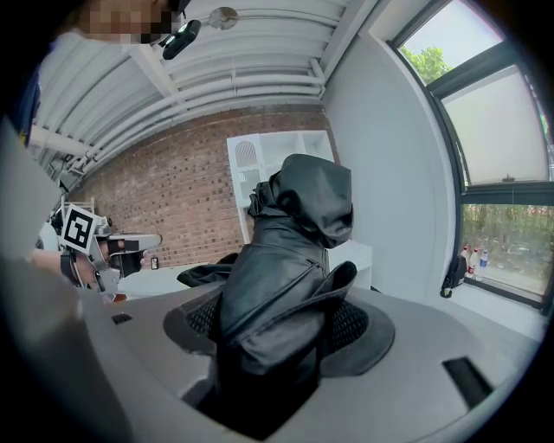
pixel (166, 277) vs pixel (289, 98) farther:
pixel (289, 98)
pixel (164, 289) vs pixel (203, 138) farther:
pixel (203, 138)
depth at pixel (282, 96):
4.1 feet
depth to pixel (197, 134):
4.2 feet
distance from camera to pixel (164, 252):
4.3 feet
